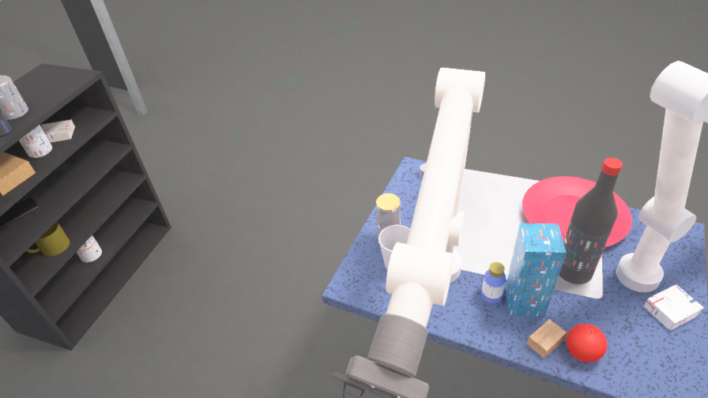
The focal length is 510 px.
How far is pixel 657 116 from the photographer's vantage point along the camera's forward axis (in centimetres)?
254.1

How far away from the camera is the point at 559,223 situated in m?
1.210

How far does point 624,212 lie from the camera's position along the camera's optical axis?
1202 millimetres

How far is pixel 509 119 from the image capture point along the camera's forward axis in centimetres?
260.2

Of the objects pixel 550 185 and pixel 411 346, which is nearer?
pixel 411 346

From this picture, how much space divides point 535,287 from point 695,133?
376mm

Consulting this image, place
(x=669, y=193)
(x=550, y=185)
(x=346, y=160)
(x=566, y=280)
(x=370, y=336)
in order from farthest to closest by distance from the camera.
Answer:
1. (x=346, y=160)
2. (x=370, y=336)
3. (x=550, y=185)
4. (x=566, y=280)
5. (x=669, y=193)

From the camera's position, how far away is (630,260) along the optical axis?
1079 millimetres

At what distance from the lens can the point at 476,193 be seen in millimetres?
1310

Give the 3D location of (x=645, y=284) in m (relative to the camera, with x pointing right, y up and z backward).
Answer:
(0.593, -0.174, -1.038)

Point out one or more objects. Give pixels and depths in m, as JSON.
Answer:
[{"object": "bottle", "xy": [591, 227], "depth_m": 0.970}, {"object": "box", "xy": [534, 268], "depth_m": 0.934}]

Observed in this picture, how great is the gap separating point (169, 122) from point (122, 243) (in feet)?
3.479

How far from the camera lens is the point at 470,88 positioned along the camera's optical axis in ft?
2.892

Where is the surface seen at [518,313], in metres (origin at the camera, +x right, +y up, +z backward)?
(0.333, -0.232, -1.032)

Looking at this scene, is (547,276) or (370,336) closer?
(547,276)

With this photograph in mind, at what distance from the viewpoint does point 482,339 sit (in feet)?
3.297

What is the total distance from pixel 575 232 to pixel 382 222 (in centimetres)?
39.6

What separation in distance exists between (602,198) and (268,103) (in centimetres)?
220.0
